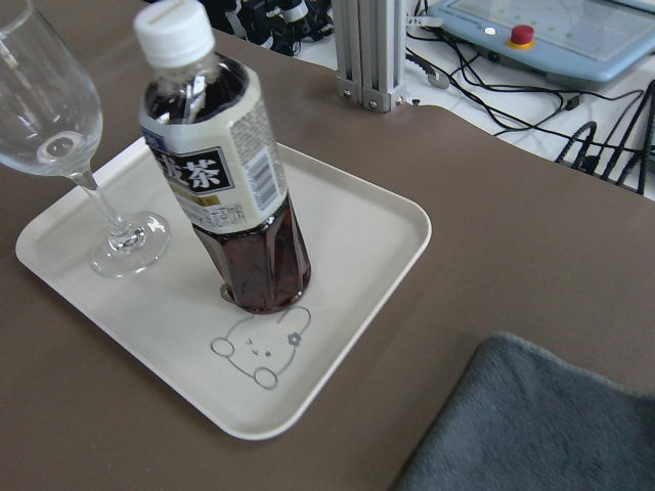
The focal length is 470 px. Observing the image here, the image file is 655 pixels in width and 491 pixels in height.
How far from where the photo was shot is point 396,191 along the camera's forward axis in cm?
40.8

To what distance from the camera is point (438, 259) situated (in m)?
0.361

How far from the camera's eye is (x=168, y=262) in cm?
39.0

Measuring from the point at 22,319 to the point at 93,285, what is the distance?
59 millimetres

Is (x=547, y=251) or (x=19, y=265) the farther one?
(x=19, y=265)

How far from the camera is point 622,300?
324mm

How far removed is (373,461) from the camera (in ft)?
0.919

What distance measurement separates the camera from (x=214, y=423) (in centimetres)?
30.4

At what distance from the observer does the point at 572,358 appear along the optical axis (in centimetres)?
30.3

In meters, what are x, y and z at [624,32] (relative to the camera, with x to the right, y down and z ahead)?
(0.398, -0.285, 0.632)

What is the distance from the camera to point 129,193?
1.458 ft

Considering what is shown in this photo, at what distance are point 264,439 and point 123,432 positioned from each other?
95mm

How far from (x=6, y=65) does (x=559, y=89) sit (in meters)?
0.610

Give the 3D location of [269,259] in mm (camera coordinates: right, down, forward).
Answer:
(-38, 10, 302)

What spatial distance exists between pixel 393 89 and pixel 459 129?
0.073 m

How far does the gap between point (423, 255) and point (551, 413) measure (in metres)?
0.139

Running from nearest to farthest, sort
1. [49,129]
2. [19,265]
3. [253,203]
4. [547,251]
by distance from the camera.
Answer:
[253,203] < [49,129] < [547,251] < [19,265]

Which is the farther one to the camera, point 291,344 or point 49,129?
point 291,344

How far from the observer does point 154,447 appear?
0.300 meters

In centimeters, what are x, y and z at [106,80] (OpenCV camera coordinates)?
(-26.8, -19.8, 57.2)

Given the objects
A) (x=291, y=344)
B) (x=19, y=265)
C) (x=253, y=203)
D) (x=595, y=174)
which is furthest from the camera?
(x=595, y=174)

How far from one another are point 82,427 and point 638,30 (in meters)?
0.778
